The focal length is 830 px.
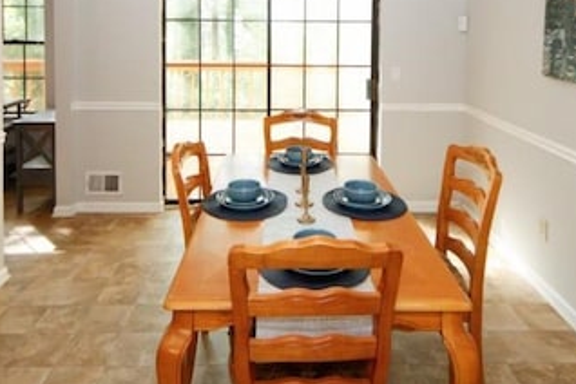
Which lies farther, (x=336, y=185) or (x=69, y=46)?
(x=69, y=46)

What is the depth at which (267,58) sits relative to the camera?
6.66m

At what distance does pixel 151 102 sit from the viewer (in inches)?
253

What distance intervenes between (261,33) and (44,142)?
1957mm

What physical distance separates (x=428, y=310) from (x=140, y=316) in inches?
92.2

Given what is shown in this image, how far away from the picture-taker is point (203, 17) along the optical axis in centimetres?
671

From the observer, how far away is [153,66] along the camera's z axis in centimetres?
639

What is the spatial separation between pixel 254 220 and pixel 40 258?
2719mm

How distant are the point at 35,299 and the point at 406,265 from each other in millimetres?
2665

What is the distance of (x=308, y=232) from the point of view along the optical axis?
273 cm

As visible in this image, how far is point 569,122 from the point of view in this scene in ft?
13.7

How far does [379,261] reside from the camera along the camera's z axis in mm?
2007

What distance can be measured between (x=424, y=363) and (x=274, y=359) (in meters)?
1.65

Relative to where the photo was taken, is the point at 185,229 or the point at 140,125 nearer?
the point at 185,229

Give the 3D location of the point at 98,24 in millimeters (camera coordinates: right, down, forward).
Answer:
(-1440, -1278, 6341)

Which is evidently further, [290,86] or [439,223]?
[290,86]

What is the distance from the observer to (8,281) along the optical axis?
4.80 metres

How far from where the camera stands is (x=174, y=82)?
6.78 meters

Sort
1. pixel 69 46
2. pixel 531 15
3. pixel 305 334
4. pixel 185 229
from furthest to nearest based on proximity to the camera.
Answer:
pixel 69 46, pixel 531 15, pixel 185 229, pixel 305 334

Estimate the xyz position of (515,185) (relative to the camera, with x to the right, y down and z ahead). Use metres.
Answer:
(1.42, -0.04, 5.13)

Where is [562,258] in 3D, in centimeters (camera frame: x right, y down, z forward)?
(142, 34, 427)

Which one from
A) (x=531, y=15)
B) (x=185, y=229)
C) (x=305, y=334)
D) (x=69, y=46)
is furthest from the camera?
(x=69, y=46)

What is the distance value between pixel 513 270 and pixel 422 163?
1.78m
